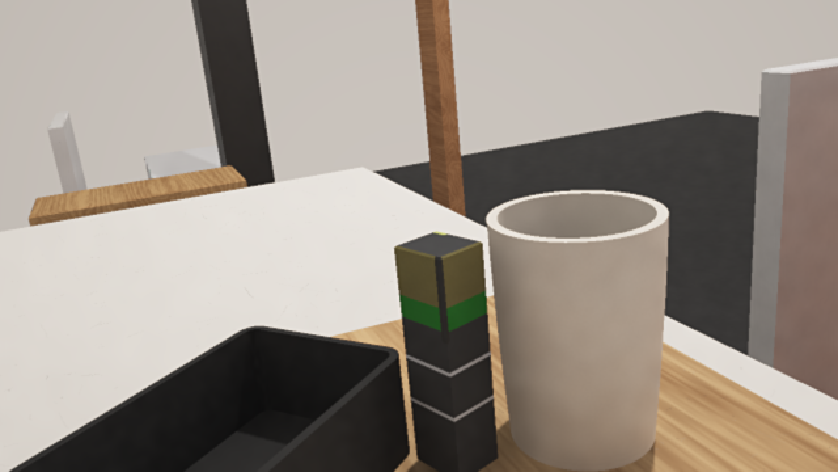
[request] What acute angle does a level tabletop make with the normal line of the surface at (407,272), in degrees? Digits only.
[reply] 0
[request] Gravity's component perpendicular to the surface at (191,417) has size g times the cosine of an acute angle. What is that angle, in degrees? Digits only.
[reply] 90
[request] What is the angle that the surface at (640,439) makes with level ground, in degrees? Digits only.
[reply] 86
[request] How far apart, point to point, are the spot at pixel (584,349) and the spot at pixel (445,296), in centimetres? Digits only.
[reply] 5.8
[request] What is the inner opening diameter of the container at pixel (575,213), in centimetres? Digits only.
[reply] 6.4
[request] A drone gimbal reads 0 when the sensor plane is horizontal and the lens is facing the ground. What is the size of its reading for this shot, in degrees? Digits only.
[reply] 72
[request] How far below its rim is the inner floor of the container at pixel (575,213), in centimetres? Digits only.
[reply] 9.6
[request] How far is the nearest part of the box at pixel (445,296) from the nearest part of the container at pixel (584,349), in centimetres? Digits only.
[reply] 0.8
